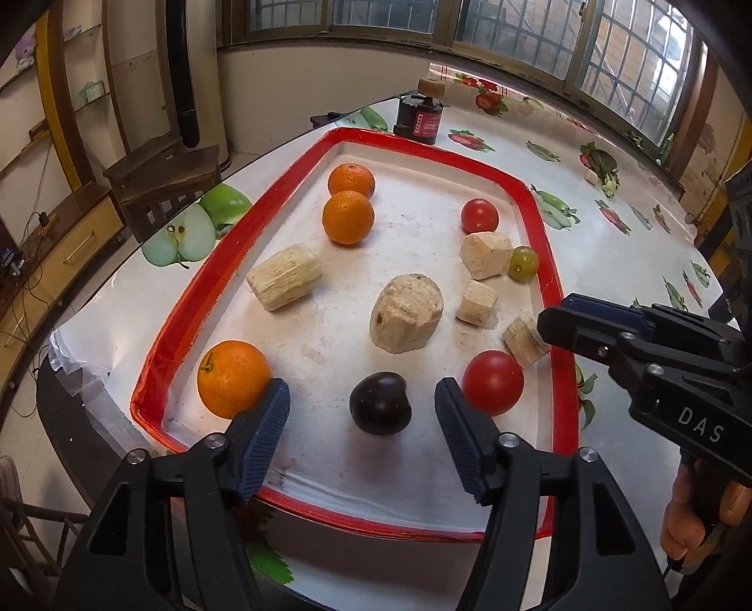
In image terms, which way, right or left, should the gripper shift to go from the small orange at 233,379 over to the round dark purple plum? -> Right
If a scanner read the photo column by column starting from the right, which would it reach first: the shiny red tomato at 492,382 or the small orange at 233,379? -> The shiny red tomato
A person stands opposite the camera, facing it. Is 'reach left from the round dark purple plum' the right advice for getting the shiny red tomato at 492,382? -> Yes
